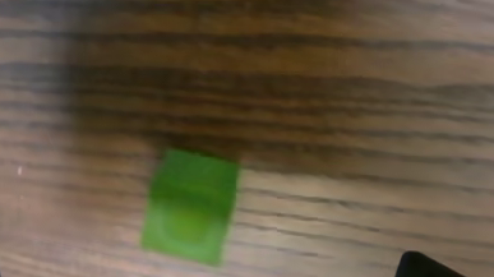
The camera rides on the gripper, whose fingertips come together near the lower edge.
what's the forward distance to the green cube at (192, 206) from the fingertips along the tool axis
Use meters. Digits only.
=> 0.026
